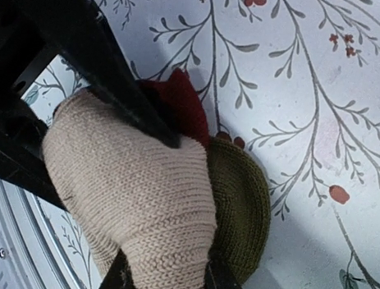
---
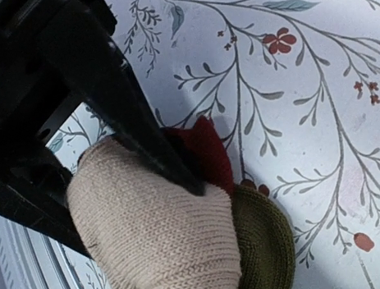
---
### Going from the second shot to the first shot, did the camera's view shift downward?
Yes

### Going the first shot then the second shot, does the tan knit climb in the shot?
No

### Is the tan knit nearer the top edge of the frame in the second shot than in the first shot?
No

